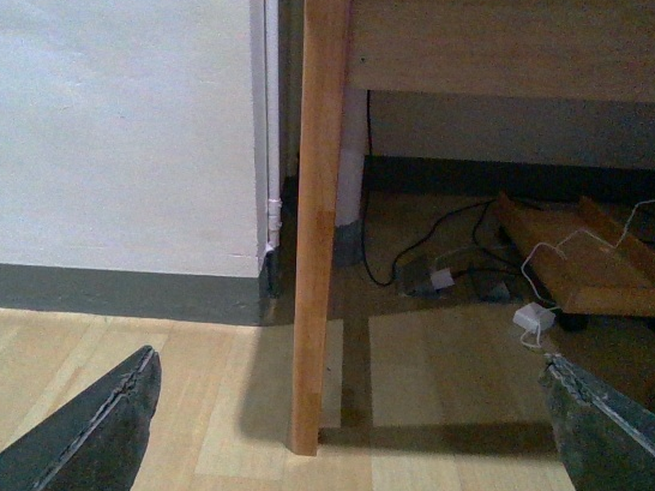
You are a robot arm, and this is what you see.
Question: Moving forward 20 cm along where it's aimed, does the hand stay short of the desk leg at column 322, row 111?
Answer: yes

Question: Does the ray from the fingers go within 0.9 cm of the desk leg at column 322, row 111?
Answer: no

